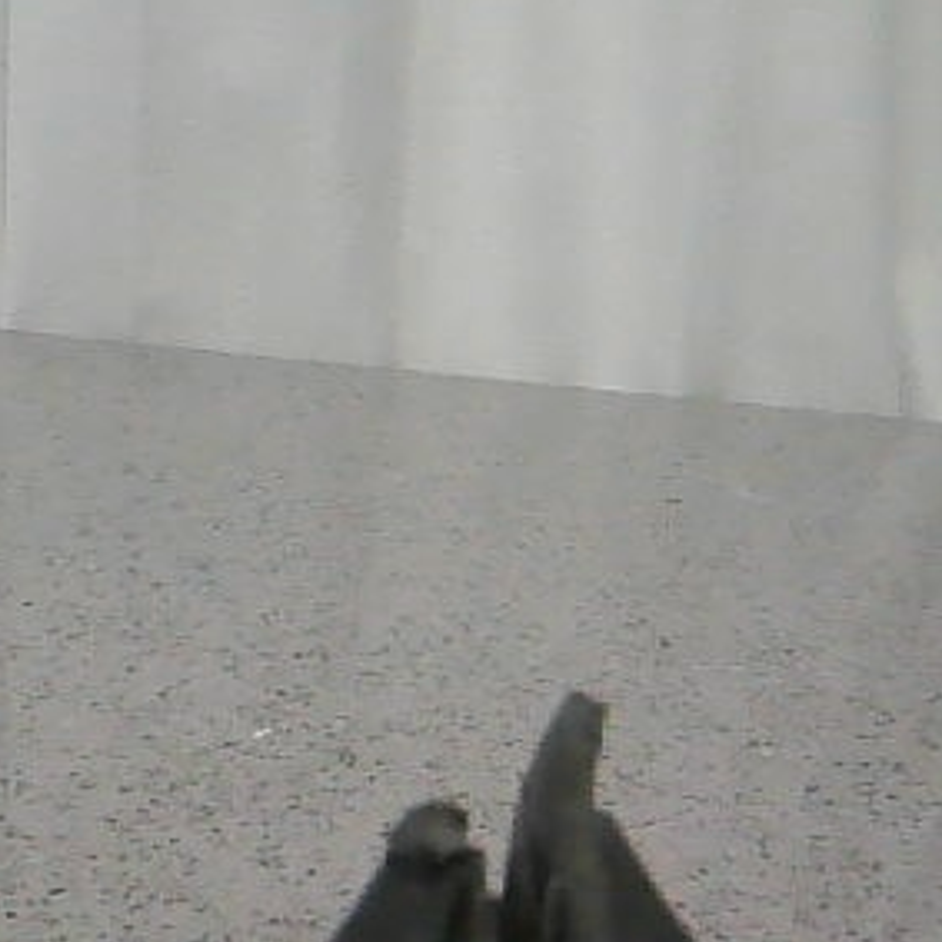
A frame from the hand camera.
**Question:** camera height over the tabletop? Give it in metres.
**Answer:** Roughly 0.169 m

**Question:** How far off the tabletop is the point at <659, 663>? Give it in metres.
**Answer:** Roughly 0.000 m

